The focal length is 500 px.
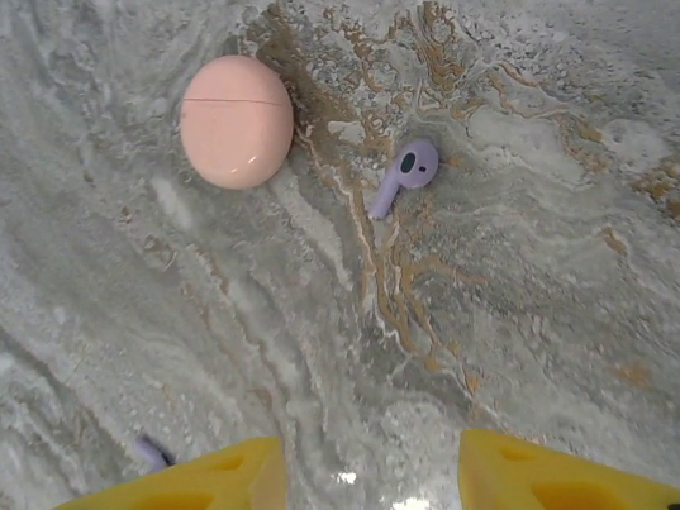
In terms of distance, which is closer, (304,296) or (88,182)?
(304,296)

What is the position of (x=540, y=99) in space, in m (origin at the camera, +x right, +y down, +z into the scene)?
(0.060, -0.047, 0.147)

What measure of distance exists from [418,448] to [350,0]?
0.163 m

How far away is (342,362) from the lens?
0.620 feet

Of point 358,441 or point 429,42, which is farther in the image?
point 358,441

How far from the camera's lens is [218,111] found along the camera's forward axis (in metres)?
0.186

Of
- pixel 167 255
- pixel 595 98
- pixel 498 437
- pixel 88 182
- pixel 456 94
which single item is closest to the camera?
pixel 498 437

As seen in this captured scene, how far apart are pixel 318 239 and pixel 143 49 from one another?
131 mm

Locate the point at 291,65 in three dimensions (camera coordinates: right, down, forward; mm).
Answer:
(-18, -73, 194)

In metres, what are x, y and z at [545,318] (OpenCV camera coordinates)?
(0.063, 0.020, 0.149)

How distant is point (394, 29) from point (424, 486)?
161mm

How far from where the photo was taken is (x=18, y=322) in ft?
1.020

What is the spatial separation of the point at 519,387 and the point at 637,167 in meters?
0.075

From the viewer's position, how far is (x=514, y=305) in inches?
6.05

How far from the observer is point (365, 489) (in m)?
0.186

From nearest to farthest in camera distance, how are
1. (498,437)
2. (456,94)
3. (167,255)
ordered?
1. (498,437)
2. (456,94)
3. (167,255)

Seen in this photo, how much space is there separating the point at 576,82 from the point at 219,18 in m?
0.147

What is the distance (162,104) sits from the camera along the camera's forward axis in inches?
9.16

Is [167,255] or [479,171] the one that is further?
[167,255]

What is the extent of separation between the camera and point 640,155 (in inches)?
5.26

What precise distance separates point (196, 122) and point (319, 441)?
13.4 centimetres

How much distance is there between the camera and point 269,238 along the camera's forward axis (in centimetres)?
20.4

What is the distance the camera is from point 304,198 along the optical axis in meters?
0.194
